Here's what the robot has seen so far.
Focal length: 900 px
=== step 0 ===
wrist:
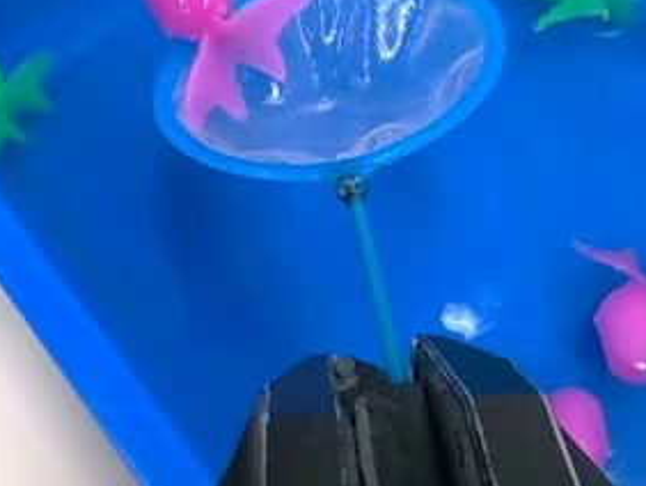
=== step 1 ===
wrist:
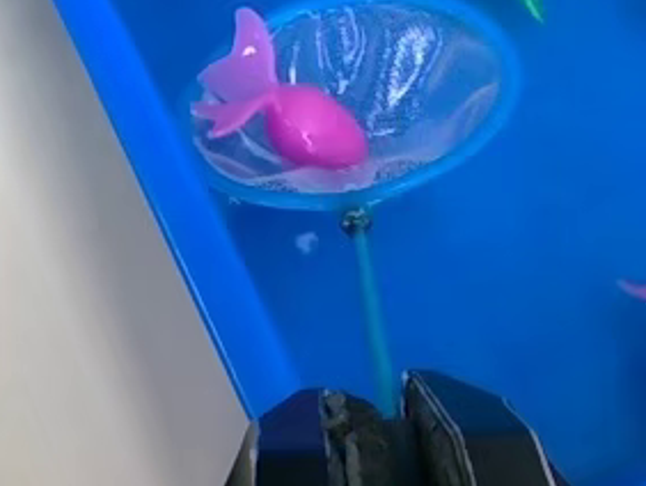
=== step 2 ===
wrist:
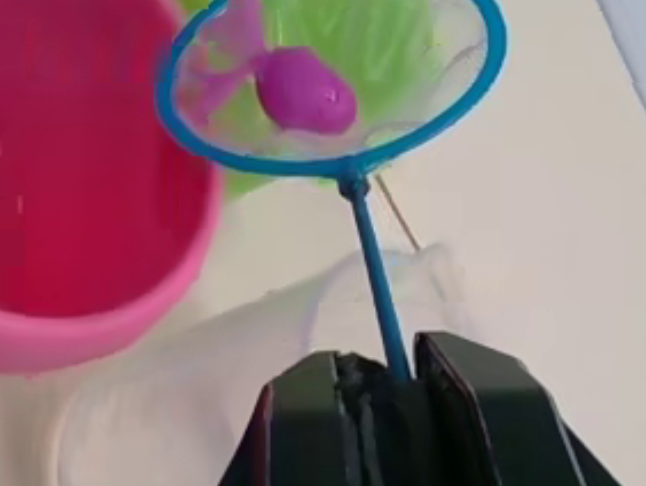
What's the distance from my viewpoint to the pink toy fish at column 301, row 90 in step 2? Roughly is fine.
Roughly 20 cm
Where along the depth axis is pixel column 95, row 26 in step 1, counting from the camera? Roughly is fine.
Roughly 20 cm
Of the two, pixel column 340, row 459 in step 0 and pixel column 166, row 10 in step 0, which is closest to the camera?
Pixel column 340, row 459 in step 0
